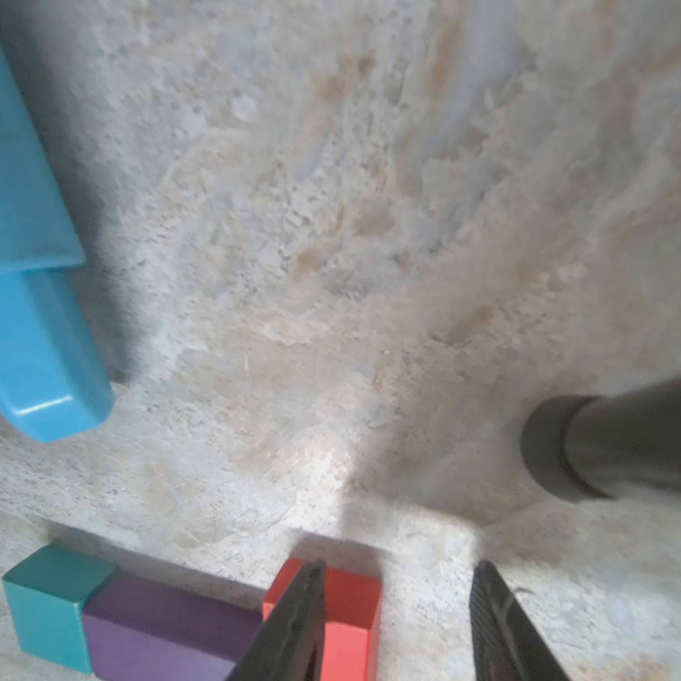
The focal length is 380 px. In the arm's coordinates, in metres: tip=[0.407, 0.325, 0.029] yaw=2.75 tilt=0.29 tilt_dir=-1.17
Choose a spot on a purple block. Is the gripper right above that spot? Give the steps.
Purple block: pixel (160, 632)
Spot straight below the gripper: (409, 539)
Error right in the picture ~ -0.074 m
Error up in the picture ~ -0.033 m
Picture right, in the arm's axes = (cos(yaw), sin(yaw)) = (cos(2.75), sin(2.75)) = (-0.924, 0.382)
Picture up, in the arm's axes = (-sin(yaw), cos(yaw)) = (-0.382, -0.924)
Move = error right * picture right + error up * picture up = -0.074 * (-0.924, 0.382) + (-0.033) * (-0.382, -0.924) = (0.081, 0.002) m
New position = tip + move = (0.407, 0.325) + (0.081, 0.002) = (0.488, 0.327) m
Distance to move = sqrt(0.081**2 + 0.002**2) = 0.081 m
Lined up (within 0.02 m)? 0.081 >= 0.02, so no
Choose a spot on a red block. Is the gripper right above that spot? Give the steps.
Red block: pixel (353, 592)
Spot straight below the gripper: (409, 539)
Error right in the picture ~ -0.015 m
Error up in the picture ~ -0.014 m
Picture right, in the arm's axes = (cos(yaw), sin(yaw)) = (cos(2.75), sin(2.75)) = (-0.924, 0.382)
Picture up, in the arm's axes = (-sin(yaw), cos(yaw)) = (-0.382, -0.924)
Move = error right * picture right + error up * picture up = -0.015 * (-0.924, 0.382) + (-0.014) * (-0.382, -0.924) = (0.019, 0.007) m
New position = tip + move = (0.407, 0.325) + (0.019, 0.007) = (0.426, 0.332) m
Distance to move = sqrt(0.019**2 + 0.007**2) = 0.02025 m
Lined up (within 0.02 m)? 0.02025 >= 0.02, so no
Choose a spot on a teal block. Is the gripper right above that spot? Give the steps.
Teal block: pixel (58, 577)
Spot straight below the gripper: (409, 539)
Error right in the picture ~ -0.115 m
Error up in the picture ~ -0.025 m
Picture right, in the arm's axes = (cos(yaw), sin(yaw)) = (cos(2.75), sin(2.75)) = (-0.924, 0.382)
Picture up, in the arm's axes = (-sin(yaw), cos(yaw)) = (-0.382, -0.924)
Move = error right * picture right + error up * picture up = -0.115 * (-0.924, 0.382) + (-0.025) * (-0.382, -0.924) = (0.116, -0.021) m
New position = tip + move = (0.407, 0.325) + (0.116, -0.021) = (0.523, 0.304) m
Distance to move = sqrt(0.116**2 + (-0.021)**2) = 0.118 m
Lined up (within 0.02 m)? 0.118 >= 0.02, so no
